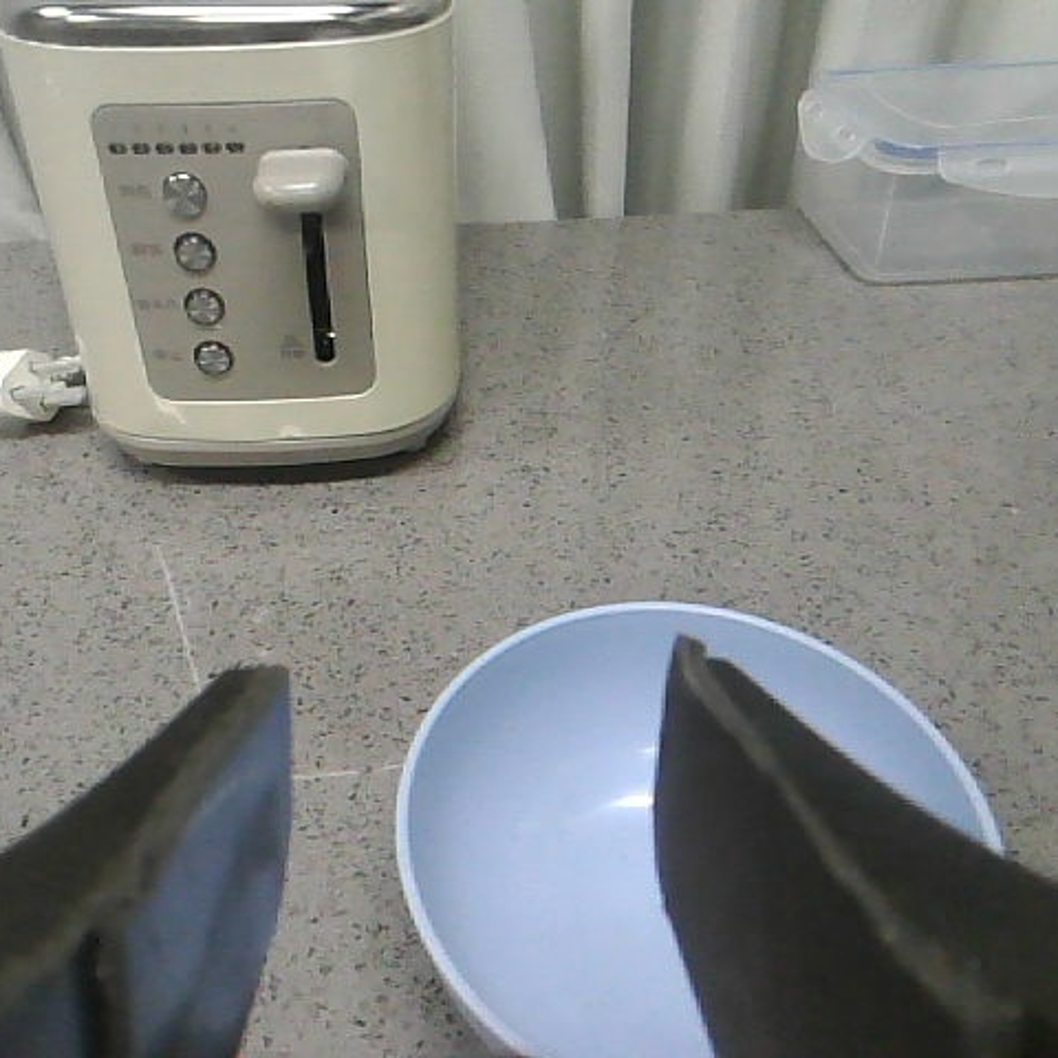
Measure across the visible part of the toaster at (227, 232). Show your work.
Physical span ≈ 13.9 cm
Endpoints: (52, 237), (453, 227)
Span in the image = √((453 - 52)² + (237 - 227)²) = 401 px
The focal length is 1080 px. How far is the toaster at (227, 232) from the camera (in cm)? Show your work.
Depth = focal length × physical span / span in the image = 1080 × 13.9 / 401 = 37.4 cm
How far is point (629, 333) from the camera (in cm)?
53.3
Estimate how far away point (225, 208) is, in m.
0.359
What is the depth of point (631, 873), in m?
0.290
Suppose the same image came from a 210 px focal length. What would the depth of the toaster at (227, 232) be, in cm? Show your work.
Depth = focal length × physical span / span in the image = 210 × 13.9 / 401 = 7.3 cm
